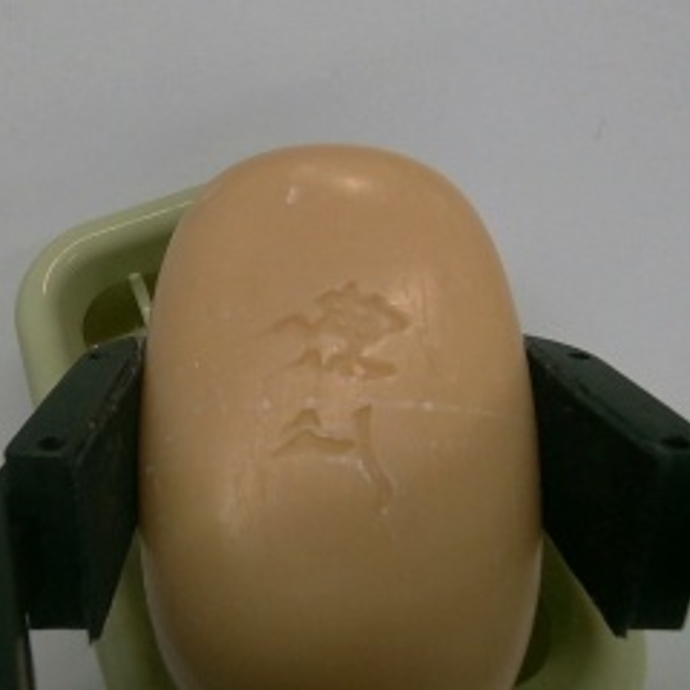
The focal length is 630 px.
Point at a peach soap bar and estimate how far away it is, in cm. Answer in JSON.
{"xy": [343, 533], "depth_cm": 7.2}
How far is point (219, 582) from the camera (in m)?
0.073
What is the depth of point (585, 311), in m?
0.157
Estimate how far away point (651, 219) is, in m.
0.166
